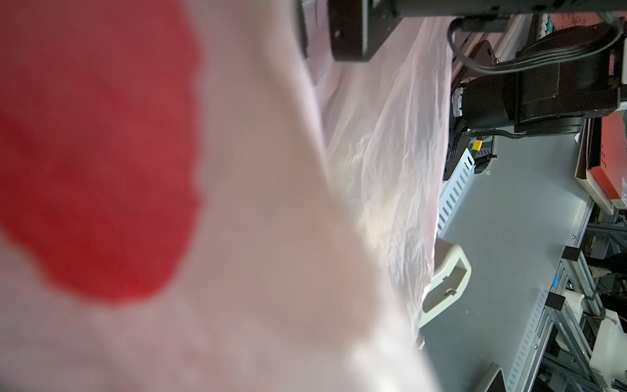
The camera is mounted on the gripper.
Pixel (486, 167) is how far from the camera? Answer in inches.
14.9 inches.

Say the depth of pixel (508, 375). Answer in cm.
45.4 centimeters.

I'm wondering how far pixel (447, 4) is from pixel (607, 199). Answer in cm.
87.3 centimeters.

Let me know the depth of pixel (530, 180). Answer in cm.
44.6 centimeters.

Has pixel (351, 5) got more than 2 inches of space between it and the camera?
Yep.

